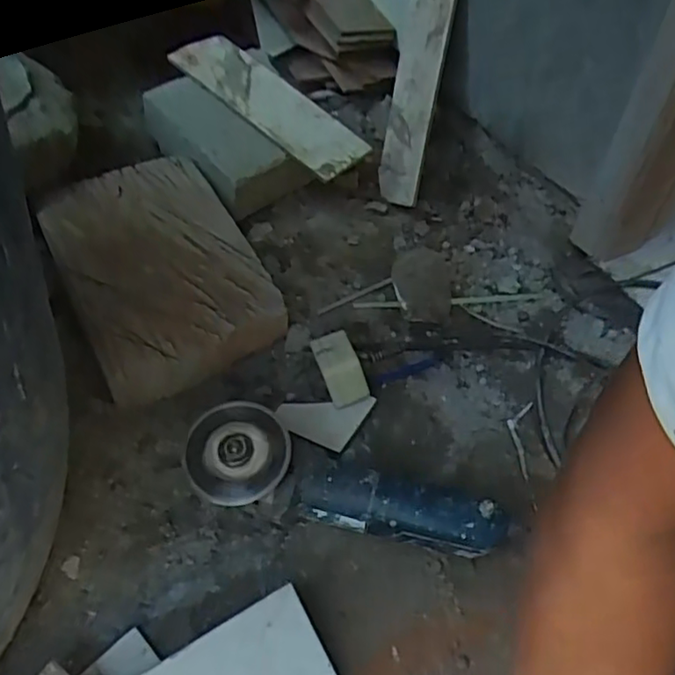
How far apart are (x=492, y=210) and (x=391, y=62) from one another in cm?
35.1

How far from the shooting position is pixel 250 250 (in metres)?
0.732

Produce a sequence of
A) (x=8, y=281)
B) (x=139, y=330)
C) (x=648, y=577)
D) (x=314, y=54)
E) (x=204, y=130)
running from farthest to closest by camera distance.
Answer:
(x=314, y=54) → (x=204, y=130) → (x=139, y=330) → (x=8, y=281) → (x=648, y=577)

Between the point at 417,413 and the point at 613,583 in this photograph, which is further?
the point at 417,413

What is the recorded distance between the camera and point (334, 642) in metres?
0.538

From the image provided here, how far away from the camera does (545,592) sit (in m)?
0.293

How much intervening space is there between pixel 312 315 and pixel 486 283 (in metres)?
0.232

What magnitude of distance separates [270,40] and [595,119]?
699mm

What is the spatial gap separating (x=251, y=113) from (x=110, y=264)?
308 mm

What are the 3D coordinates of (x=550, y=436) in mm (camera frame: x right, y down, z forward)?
(226, 105, 665)

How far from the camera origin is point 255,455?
550mm

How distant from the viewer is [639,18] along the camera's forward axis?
0.572 meters

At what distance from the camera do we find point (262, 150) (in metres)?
0.833

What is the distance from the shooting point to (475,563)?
57.2 cm

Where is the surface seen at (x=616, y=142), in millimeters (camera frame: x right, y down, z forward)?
(286, -200, 645)

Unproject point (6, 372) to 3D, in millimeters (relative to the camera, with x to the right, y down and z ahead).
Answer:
(-181, 19, 344)

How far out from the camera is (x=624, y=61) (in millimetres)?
649

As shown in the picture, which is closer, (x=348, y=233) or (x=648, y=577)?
(x=648, y=577)

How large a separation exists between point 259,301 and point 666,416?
497mm

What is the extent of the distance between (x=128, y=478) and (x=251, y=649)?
20.8 centimetres

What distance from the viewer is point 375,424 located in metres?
0.680

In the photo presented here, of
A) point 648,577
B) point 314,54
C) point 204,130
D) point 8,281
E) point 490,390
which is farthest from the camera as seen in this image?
point 314,54

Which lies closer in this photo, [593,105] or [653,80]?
[653,80]
